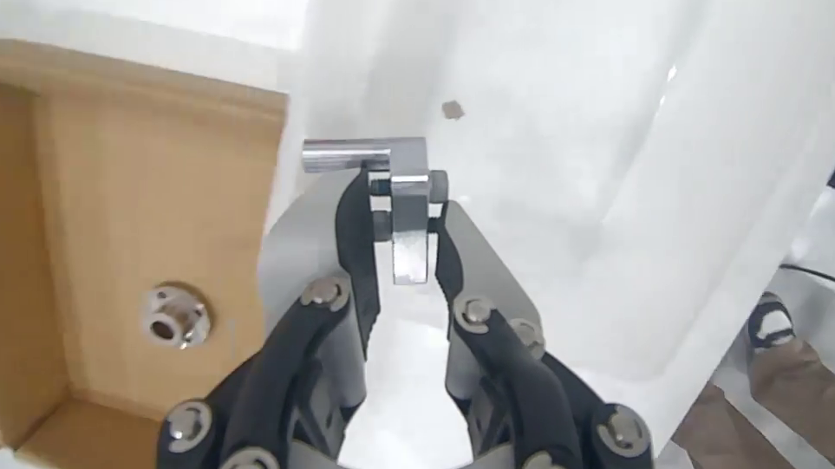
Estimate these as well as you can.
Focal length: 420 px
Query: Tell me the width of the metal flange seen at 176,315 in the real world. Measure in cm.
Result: about 5.3 centimetres
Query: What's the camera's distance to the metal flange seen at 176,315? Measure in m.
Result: about 0.315 metres
